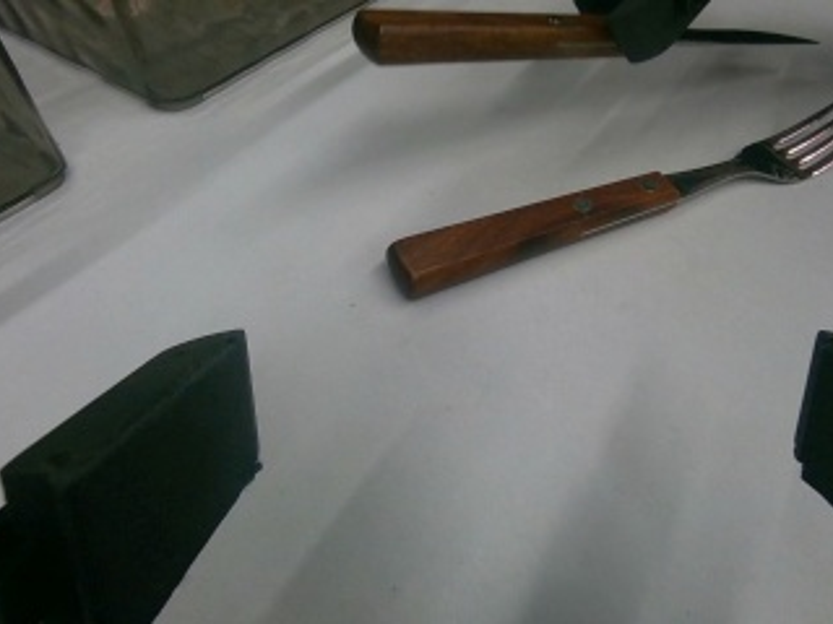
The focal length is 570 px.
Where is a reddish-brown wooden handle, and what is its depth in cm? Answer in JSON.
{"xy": [438, 258], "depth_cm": 15.4}
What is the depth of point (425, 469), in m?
0.13
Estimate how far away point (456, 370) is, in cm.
14.5
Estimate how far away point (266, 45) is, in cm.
21.1
